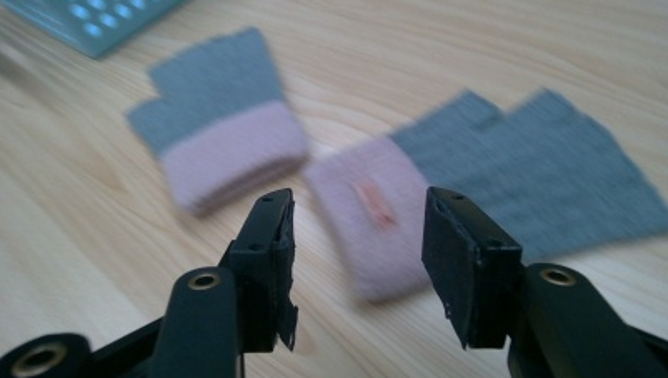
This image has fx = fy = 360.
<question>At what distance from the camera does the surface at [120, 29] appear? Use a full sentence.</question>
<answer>The camera's distance to the surface at [120, 29] comes out to 12.1 inches.</answer>
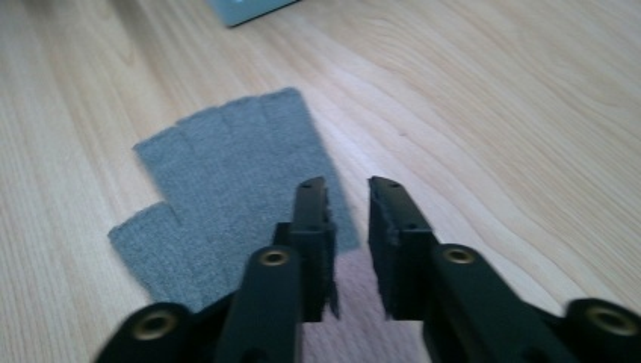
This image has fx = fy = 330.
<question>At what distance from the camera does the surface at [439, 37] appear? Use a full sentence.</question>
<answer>The camera's distance to the surface at [439, 37] comes out to 8.6 inches.</answer>
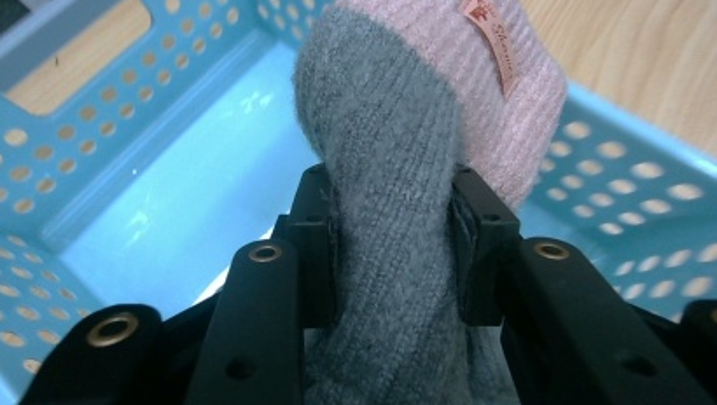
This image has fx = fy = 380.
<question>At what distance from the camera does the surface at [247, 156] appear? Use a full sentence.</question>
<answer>The camera's distance to the surface at [247, 156] comes out to 9.3 inches.</answer>
